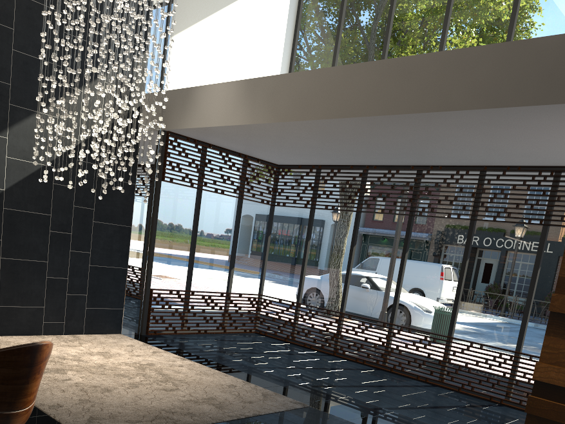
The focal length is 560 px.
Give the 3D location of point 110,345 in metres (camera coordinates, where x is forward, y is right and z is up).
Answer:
(6.66, -2.13, -1.61)

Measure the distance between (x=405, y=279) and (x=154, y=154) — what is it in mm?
3799

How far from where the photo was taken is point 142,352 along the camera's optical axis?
6466 millimetres

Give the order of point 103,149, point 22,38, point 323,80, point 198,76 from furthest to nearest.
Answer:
point 198,76 → point 22,38 → point 323,80 → point 103,149

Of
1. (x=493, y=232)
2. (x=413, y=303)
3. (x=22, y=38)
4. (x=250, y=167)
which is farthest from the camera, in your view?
(x=250, y=167)

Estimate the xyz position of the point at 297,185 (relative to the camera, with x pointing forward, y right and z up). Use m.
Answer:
(9.11, 0.24, 0.39)

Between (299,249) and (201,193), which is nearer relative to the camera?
(201,193)

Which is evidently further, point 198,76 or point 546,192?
point 198,76

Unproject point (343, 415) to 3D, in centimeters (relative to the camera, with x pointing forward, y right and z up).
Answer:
(500, 59, -190)

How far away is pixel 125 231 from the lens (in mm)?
7512

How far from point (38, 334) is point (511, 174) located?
604cm

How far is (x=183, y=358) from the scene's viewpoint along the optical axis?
6468 mm

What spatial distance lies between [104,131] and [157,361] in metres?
2.53

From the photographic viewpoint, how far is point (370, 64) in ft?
18.7

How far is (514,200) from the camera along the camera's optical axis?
6848 mm

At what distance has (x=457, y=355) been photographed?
6.94 meters

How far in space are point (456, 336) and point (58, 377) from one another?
4.81 metres

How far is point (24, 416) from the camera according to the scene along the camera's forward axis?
2322 mm

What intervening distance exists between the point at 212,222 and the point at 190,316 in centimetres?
146

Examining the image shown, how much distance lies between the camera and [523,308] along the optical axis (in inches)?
258

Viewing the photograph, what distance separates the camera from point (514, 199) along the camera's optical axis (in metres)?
6.81

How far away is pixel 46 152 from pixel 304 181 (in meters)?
4.32

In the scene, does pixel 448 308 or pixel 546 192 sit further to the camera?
pixel 448 308
